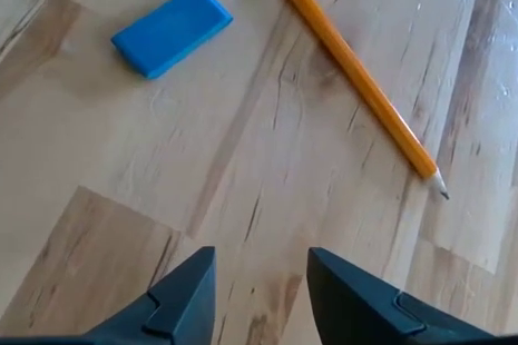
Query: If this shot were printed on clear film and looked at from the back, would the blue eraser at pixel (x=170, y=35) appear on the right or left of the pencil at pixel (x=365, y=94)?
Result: Right
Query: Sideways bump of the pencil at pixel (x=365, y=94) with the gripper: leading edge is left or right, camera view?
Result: Right
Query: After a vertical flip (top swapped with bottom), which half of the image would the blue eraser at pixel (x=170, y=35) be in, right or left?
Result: Left
